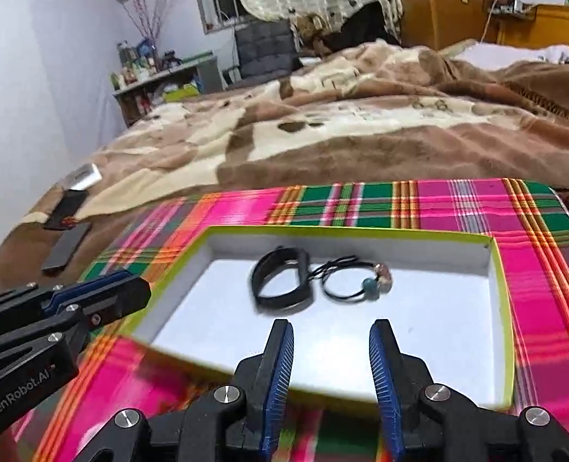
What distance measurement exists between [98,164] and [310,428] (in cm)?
99.8

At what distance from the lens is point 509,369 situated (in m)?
0.145

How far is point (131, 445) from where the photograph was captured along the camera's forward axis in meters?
0.059

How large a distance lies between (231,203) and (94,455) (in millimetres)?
409

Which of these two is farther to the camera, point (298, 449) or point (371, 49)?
point (371, 49)

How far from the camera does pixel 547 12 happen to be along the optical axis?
3.139 feet

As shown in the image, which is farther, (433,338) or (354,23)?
(354,23)

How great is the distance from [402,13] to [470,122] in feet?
6.194

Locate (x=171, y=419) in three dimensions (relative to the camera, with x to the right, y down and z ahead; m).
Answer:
(-0.031, 0.048, 0.074)

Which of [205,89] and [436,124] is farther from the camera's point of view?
[205,89]

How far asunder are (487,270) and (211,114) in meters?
1.147

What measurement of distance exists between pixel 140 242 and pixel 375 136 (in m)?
0.513

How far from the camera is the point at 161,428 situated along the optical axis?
0.071 metres

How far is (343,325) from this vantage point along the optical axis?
24.1 centimetres

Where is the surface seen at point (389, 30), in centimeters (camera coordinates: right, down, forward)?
(74.9, -155.5, 214.7)

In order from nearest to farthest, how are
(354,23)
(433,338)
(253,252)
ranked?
(433,338)
(253,252)
(354,23)

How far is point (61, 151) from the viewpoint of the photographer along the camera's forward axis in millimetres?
1667

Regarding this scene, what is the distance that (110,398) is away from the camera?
9.00 inches

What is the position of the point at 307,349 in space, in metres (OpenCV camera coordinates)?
(0.015, 0.086, 0.231)

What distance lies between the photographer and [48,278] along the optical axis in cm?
55.0

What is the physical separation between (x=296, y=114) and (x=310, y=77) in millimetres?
425

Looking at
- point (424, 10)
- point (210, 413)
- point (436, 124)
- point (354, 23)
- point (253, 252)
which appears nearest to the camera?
point (210, 413)

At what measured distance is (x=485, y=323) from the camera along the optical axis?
0.206m
